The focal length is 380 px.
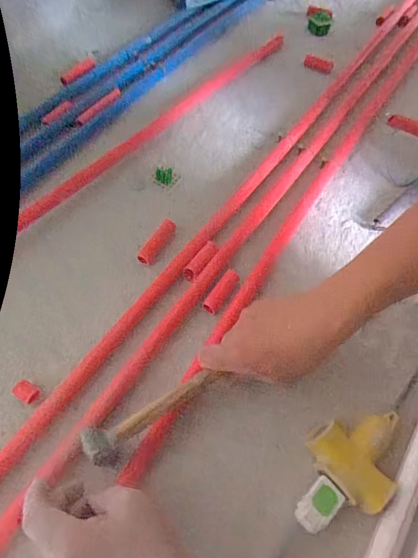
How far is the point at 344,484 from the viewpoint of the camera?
0.370 meters

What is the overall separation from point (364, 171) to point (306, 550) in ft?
1.744

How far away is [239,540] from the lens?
0.379 meters

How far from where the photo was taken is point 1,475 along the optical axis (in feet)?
1.289

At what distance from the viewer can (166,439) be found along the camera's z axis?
416mm

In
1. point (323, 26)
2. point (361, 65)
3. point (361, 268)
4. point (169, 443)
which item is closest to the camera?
point (361, 268)

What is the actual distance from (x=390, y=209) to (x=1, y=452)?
0.584 m

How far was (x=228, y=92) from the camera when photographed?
736 millimetres

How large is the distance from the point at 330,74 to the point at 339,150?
0.215 meters

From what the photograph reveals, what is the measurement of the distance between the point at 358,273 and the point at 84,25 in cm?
78.8

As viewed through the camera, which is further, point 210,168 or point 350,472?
point 210,168

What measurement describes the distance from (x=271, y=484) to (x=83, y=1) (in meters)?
0.896

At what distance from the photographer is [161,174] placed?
0.575 m

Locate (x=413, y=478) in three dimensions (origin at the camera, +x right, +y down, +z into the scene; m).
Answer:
(0.211, 0.206, 0.394)

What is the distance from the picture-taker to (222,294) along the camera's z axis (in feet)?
1.598

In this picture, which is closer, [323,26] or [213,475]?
[213,475]

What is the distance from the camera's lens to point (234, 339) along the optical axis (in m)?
0.393

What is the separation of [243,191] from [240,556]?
0.451 meters

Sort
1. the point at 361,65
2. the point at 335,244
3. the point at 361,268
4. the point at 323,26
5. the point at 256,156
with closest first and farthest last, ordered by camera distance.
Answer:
the point at 361,268, the point at 335,244, the point at 256,156, the point at 361,65, the point at 323,26

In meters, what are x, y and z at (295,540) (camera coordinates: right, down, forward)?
(0.086, 0.260, 0.379)

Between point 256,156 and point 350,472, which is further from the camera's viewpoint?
point 256,156

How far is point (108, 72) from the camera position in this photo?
2.259 feet

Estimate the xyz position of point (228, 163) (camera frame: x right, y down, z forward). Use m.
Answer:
(0.032, -0.187, 0.616)
